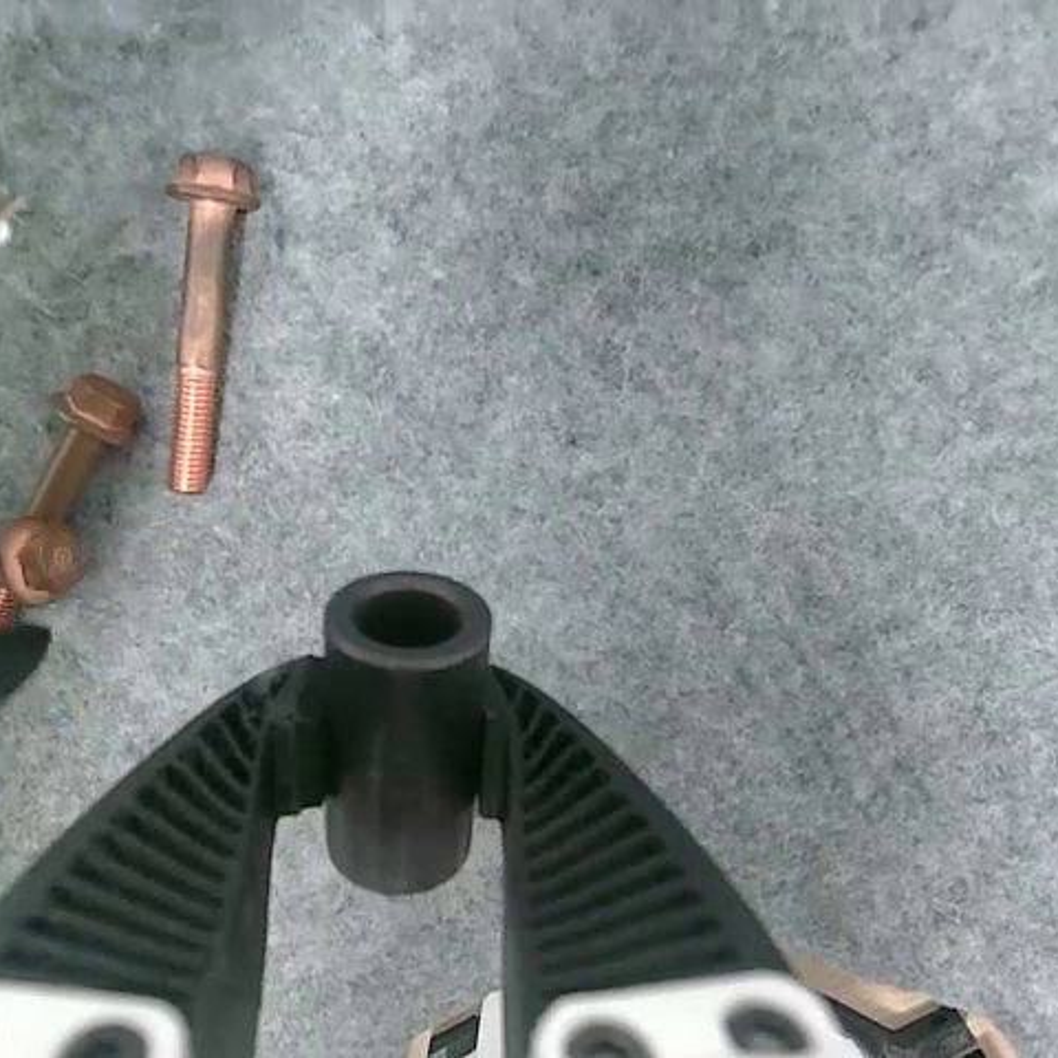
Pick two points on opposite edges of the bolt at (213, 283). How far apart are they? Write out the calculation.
Physical size ≈ 6.5 cm
Edge pixels: (213, 155), (215, 450)
Size in pixels = √((215 − 213)² + (450 − 155)²) = 295 px
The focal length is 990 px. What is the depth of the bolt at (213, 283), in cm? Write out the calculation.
Distance = focal length × physical size / size in pixels = 990 × 6.5 / 295 = 21.8 cm
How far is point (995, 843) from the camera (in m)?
0.226
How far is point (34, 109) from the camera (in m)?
0.234
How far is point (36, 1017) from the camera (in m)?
0.073
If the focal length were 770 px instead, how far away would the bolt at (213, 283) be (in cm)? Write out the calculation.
Distance = focal length × physical size / size in pixels = 770 × 6.5 / 295 = 17.0 cm
